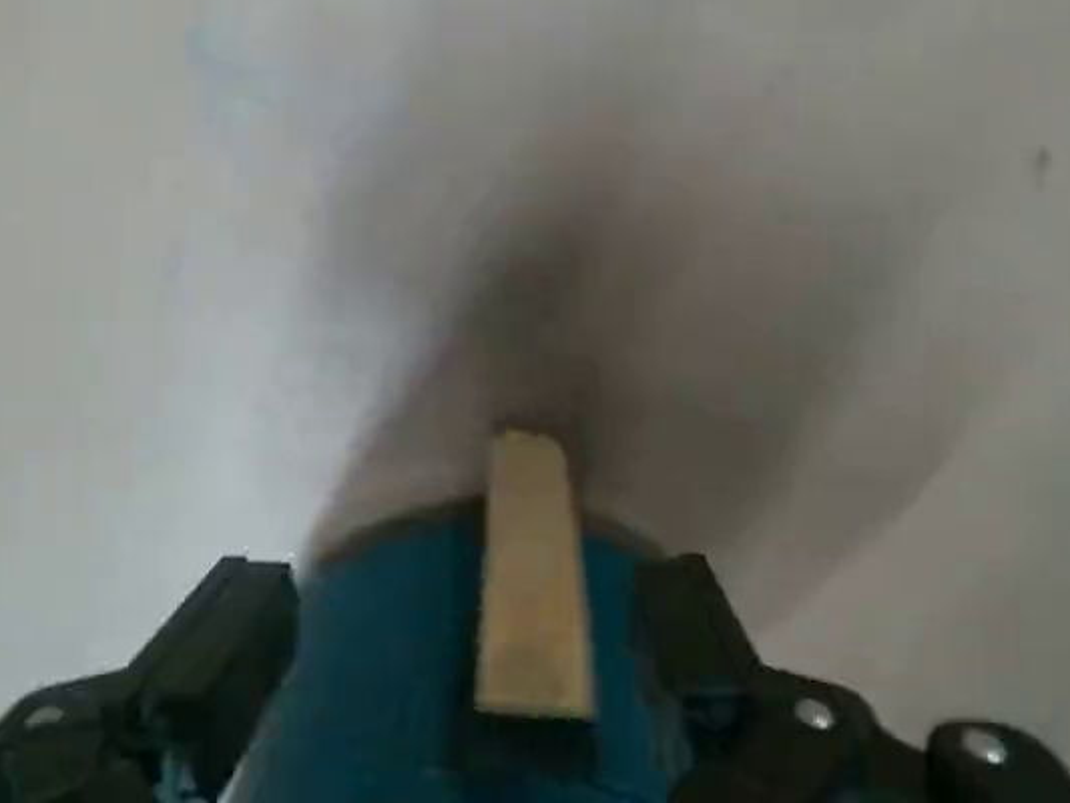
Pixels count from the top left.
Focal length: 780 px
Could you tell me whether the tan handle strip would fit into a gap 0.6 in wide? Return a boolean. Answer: false
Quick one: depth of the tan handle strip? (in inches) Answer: ~10.5 in
